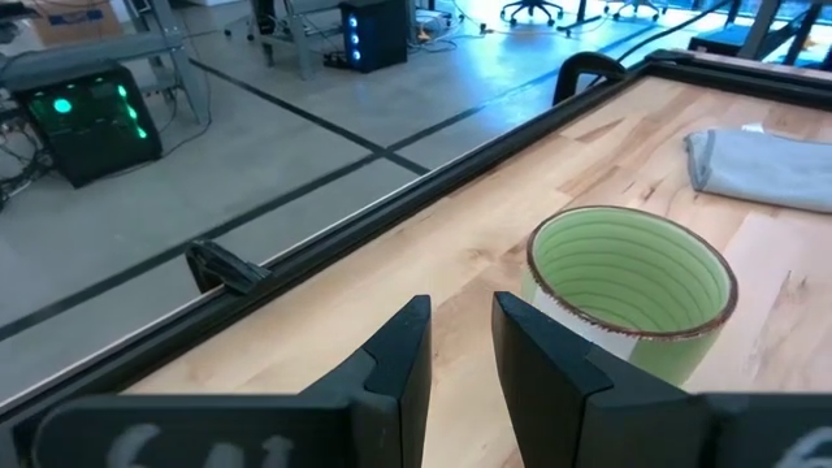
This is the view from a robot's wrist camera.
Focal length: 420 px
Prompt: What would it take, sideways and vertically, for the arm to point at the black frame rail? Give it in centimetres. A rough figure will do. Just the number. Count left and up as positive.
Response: [20, -11]

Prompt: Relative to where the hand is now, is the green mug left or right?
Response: right

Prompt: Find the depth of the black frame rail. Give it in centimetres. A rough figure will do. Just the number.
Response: 26

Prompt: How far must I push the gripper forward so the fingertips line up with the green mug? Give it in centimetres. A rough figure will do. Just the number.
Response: 11

